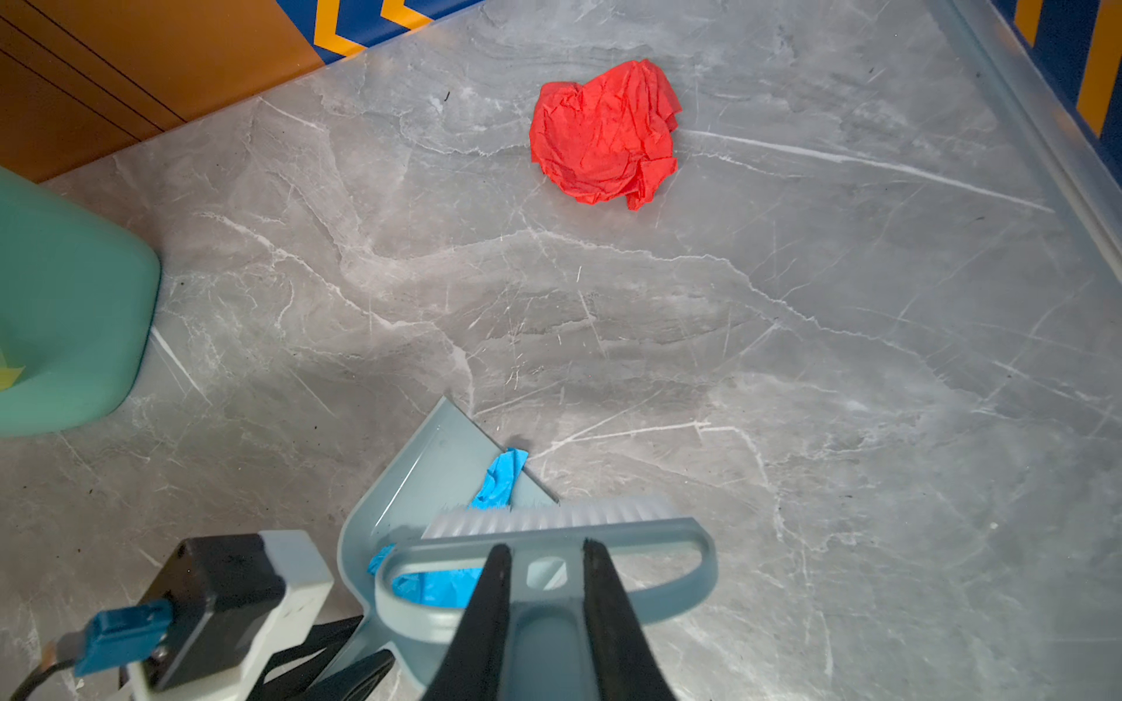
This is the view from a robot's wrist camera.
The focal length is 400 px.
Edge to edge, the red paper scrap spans 103 millimetres.
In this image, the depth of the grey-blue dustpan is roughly 276 millimetres.
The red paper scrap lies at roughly 296 millimetres from the camera.
